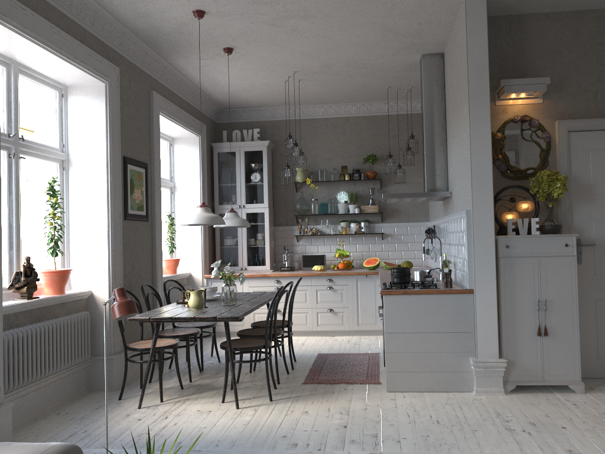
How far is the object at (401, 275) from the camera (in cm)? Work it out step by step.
Endpoints: (390, 275), (410, 275)
Real span ≈ 17.5 cm
Span in pixels = 410 - 390 = 20 px
Focal length ≈ 520 px
Distance = focal length × real span / span in pixels = 520 × 17.5 / 20 = 455.0 cm
